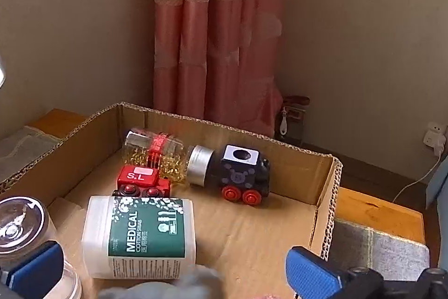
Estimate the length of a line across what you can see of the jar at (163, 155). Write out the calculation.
Physical size ≈ 8.9 cm
Edges: (124, 142), (207, 171)
Size in the image = √((207 - 124)² + (171 - 142)²) = 88 px
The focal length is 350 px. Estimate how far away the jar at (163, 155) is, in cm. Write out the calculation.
Distance from the camera = focal length · physical size / size in the image = 350 · 8.9 / 88 = 35.4 cm
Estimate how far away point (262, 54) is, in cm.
92.0
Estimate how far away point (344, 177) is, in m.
1.265
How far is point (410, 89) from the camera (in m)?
1.025
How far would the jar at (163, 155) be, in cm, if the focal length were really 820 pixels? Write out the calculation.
Distance from the camera = focal length · physical size / size in the image = 820 · 8.9 / 88 = 82.9 cm
